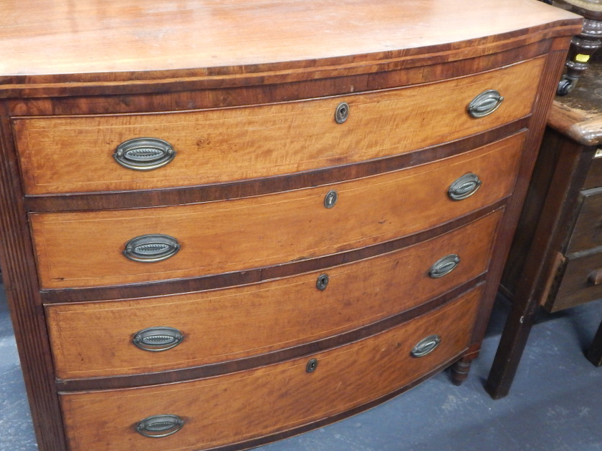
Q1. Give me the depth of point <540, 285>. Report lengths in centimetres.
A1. 213.1 cm

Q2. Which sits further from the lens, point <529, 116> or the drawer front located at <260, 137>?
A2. point <529, 116>

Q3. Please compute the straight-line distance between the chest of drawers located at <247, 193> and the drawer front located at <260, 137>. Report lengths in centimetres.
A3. 10.4 cm

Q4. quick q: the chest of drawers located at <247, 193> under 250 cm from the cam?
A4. yes

